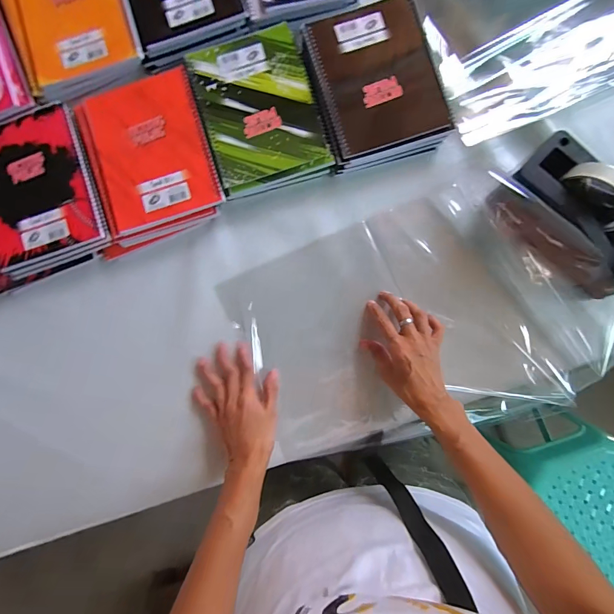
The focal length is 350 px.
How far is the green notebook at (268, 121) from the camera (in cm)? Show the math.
Edges: (237, 38), (284, 185)
Real size ~ 21.2 cm
Apparent size = sqrt((284 - 237)**2 + (185 - 38)**2) = 154 px
Depth = focal length * real size / apparent size = 350 * 21.2 / 154 = 48.2 cm
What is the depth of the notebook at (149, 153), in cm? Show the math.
Edges: (126, 84), (170, 221)
Real size ~ 19.7 cm
Apparent size = sqrt((170 - 126)**2 + (221 - 84)**2) = 144 px
Depth = focal length * real size / apparent size = 350 * 19.7 / 144 = 47.9 cm
